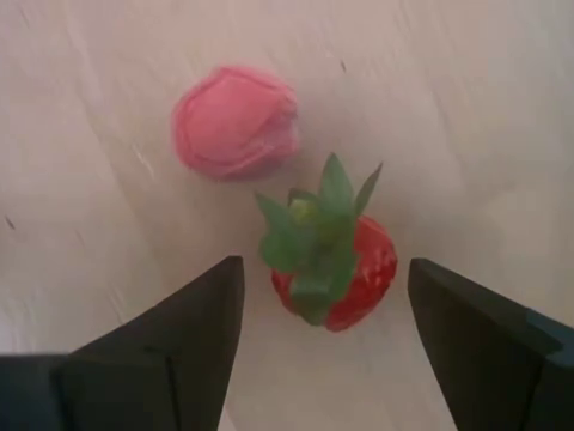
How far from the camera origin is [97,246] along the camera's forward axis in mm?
113

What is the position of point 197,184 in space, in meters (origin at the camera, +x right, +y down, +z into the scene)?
(-0.025, -0.009, 0.112)

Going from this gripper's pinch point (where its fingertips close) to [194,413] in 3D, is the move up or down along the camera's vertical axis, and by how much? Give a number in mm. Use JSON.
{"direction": "down", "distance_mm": 17}

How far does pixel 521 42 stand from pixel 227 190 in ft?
0.314

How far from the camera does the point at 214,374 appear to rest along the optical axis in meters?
0.079

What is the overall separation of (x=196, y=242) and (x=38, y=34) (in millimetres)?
72

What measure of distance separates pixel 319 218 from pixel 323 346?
4.0cm

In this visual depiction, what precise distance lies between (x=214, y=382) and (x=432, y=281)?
5.3 cm

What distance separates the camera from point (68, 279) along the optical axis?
0.374 ft

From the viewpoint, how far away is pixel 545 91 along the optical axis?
112 millimetres

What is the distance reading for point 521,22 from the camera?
4.31 inches

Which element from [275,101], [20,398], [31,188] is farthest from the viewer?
[31,188]

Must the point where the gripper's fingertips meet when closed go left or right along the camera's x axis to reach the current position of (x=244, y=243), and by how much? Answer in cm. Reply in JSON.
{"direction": "left", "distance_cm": 2.5}

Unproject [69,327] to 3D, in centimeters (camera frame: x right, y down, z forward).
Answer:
(-6.4, 3.3, 11.6)

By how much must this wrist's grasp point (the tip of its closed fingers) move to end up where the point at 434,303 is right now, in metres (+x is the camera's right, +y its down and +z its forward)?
(0.021, 0.003, -0.019)

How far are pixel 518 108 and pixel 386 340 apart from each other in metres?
0.080

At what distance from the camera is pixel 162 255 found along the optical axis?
4.49 inches

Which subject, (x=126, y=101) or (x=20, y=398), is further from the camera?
(x=126, y=101)

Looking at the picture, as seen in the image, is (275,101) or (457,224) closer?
(275,101)

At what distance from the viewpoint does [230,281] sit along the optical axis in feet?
0.290

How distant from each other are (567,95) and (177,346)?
0.126 m

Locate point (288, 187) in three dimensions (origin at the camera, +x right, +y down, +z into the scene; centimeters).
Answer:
(0.1, -0.8, 11.3)

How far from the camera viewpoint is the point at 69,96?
10.9cm

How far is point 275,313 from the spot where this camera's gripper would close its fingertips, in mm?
21

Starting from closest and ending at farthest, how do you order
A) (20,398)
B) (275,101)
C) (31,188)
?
(20,398) → (275,101) → (31,188)

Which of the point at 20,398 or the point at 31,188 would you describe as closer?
the point at 20,398

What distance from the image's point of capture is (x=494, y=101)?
112 mm
